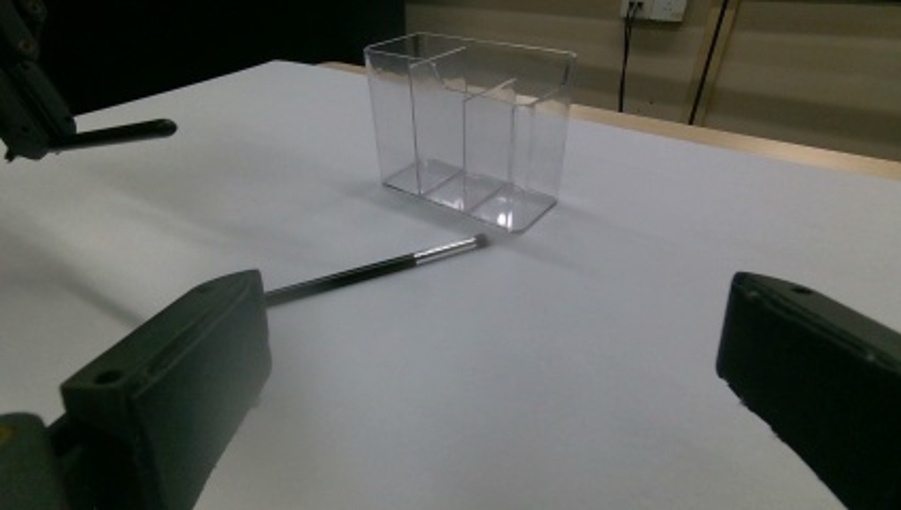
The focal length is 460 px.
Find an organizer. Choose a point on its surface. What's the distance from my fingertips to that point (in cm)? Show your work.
Where the fingertips would meet: pixel (486, 280), depth ≈ 11.2 cm
Organizer: pixel (470, 96), depth ≈ 26.6 cm
Ahead = object depth - fingertip depth = 26.6 - 11.2 = 15.4 cm
Right of the fingertips ≈ 0.3 cm
Down from the fingertips ≈ -9.7 cm
Distance = √(ahead² + right² + down²) = √(15.4² + 0.3² + (-9.7)²) = 18.2 cm
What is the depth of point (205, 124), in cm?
48.0
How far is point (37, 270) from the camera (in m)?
0.281
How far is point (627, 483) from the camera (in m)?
0.167
